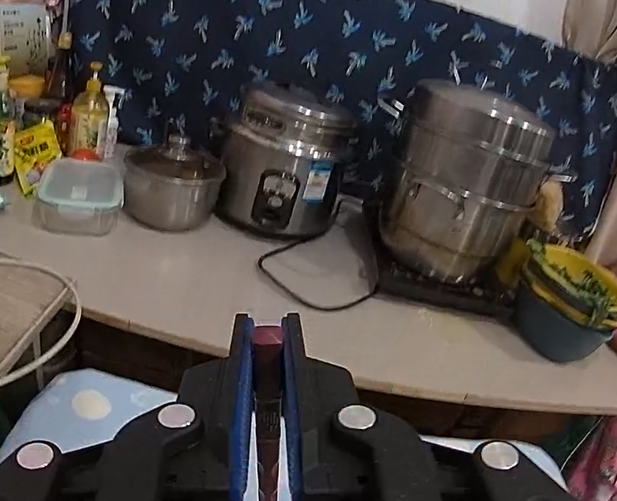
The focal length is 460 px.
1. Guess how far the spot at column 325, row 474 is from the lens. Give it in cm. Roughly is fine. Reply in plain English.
Looking through the camera, the spot at column 325, row 474 is about 7 centimeters away.
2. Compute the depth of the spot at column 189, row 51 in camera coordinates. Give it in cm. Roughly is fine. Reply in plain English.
The range from the camera to the spot at column 189, row 51 is 98 centimeters.
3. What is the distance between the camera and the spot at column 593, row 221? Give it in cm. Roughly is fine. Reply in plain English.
Seen from the camera, the spot at column 593, row 221 lies at a depth of 100 centimeters.
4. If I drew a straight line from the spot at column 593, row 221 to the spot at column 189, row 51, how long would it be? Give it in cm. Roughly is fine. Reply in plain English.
The real-world distance between the spot at column 593, row 221 and the spot at column 189, row 51 is approximately 107 centimeters.
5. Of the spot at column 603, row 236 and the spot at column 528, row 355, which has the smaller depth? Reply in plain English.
Between the spot at column 603, row 236 and the spot at column 528, row 355, the lens is nearest to the spot at column 528, row 355.
